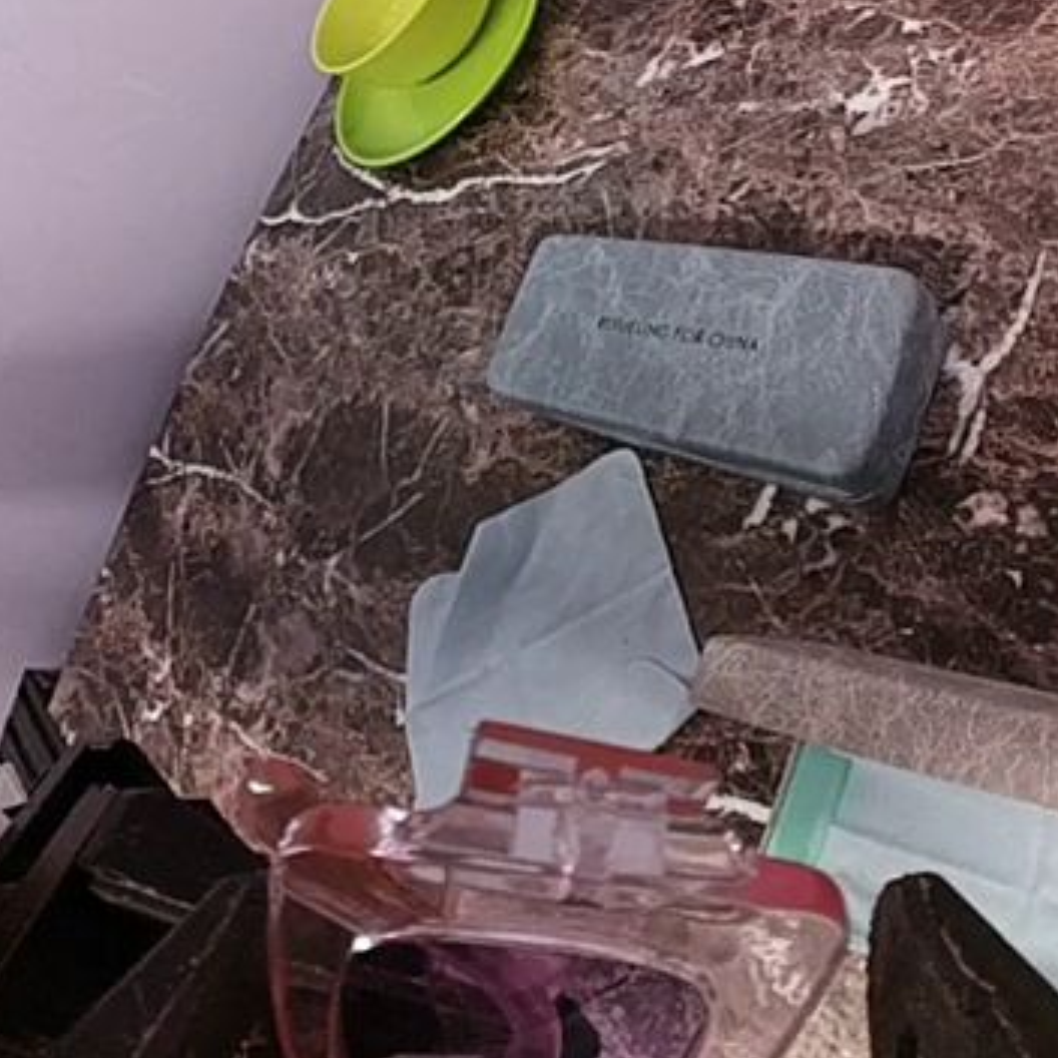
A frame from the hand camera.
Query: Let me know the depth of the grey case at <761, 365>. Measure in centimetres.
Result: Relative to the camera, the grey case at <761, 365> sits at a depth of 30.5 centimetres.
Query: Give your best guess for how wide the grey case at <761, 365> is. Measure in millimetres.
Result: Width-wise, the grey case at <761, 365> comes in at 68 millimetres.
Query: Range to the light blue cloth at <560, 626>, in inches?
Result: In camera coordinates, the light blue cloth at <560, 626> has a depth of 14.2 inches.
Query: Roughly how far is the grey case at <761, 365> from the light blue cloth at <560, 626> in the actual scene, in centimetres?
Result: The light blue cloth at <560, 626> lies at a distance from the grey case at <761, 365> of about 12.2 centimetres.
